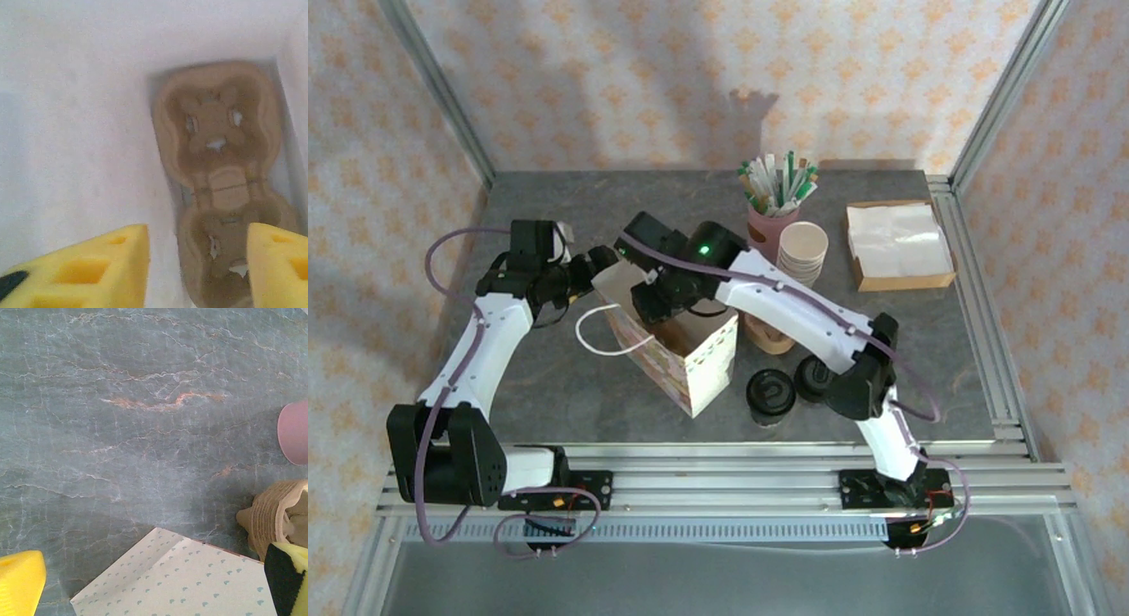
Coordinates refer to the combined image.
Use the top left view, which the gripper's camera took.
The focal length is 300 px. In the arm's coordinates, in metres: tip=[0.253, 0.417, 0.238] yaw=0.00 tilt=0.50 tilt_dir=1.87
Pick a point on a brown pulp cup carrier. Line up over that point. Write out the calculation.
Brown pulp cup carrier: pixel (217, 172)
Spot straight below the gripper: (229, 165)
Error right in the image ≈ -0.010 m
Error up in the image ≈ -0.006 m
Image right, in the arm's axes = (cos(yaw), sin(yaw)) = (cos(0.00), sin(0.00)) = (1.000, 0.000)
Image up, in the arm's axes = (-sin(yaw), cos(yaw)) = (0.000, 1.000)
Move = error right * image right + error up * image up = -0.010 * (1.000, 0.000) + (-0.006) * (0.000, 1.000) = (-0.010, -0.006) m
New position = tip + move = (0.253, 0.417) + (-0.010, -0.006) = (0.243, 0.411) m
Distance to move = sqrt((-0.010)^2 + (-0.006)^2) = 0.012 m
Lined up before moving (within 0.02 m)? 0.012 < 0.02, so yes
